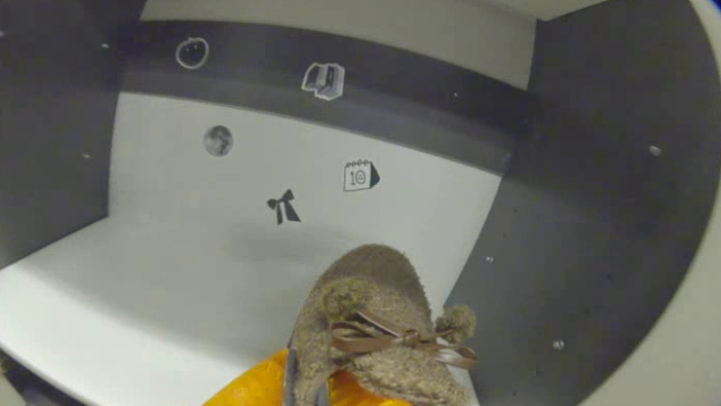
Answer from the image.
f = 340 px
### In this picture, how far from the camera is the spot at pixel [150, 343]?
Approximately 7.8 in

### Check which of the spot at pixel [155, 12] and the spot at pixel [428, 344] is farther from the camera.
The spot at pixel [155, 12]

### Distance of the spot at pixel [161, 279] from the lens?
Approximately 11.3 in

### Camera distance of the spot at pixel [204, 210]?
Approximately 14.6 in

### Which is the closer of the two, the spot at pixel [383, 150] or the spot at pixel [133, 286]?
The spot at pixel [133, 286]

### What's the as-the-crow-flies distance from the spot at pixel [161, 279] to the spot at pixel [155, 12]?
Approximately 15.2 in

